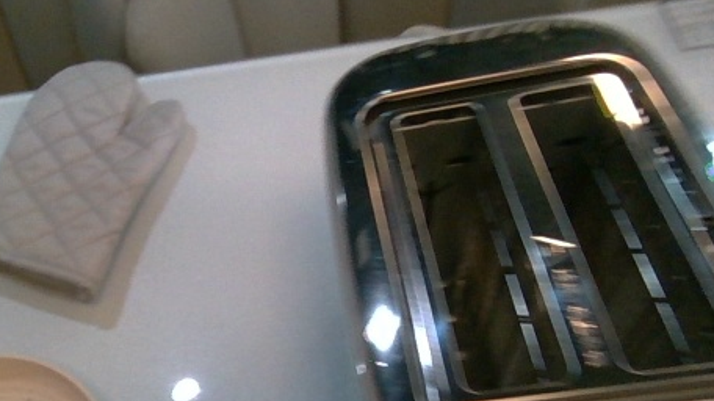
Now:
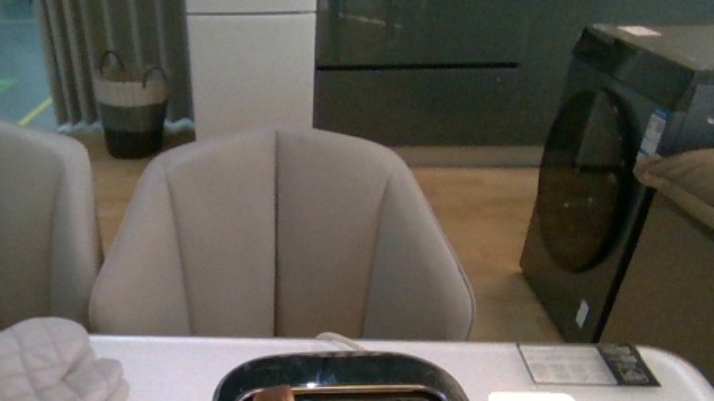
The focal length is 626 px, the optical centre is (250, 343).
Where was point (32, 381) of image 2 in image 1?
[88, 140]
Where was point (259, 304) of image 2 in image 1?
[322, 8]
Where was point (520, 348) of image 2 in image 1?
[664, 7]
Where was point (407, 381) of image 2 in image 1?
[581, 53]
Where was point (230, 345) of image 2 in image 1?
[301, 60]
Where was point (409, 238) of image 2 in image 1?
out of view
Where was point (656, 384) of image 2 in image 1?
out of view
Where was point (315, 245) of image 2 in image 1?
out of view
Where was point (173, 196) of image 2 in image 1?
out of view
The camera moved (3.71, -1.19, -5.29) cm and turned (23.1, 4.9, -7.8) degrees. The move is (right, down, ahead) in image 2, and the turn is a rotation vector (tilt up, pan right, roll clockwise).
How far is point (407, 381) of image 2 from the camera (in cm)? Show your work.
Same point in image 1: (581, 53)
Lens distortion: small
Without the rotation = (581, 53) rotated by (-23.1, -4.9, 7.8) degrees = (508, 366)
Parallax in x = 508 - 407 = 101 px
Pixels from centre = 508 - 250 = 258 px
Depth = (focal length * move right - pixels from centre * move ahead) / parallax = (626 * 3.71 - 258 * (-5.29)) / 101 = (2322.46 - (-1364.82)) / 101 = 3687.28 / 101 = 36.5 cm
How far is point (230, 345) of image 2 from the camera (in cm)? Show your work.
Same point in image 1: (301, 60)
Lens distortion: small
Without the rotation = (301, 60) rotated by (-23.1, -4.9, 7.8) degrees = (263, 335)
Parallax in x = 263 - 230 = 33 px
Pixels from centre = 263 - 250 = 13 px
Depth = (focal length * move right - pixels from centre * move ahead) / parallax = (626 * 3.71 - 13 * (-5.29)) / 33 = (2322.46 - (-68.77)) / 33 = 2391.23 / 33 = 72.5 cm
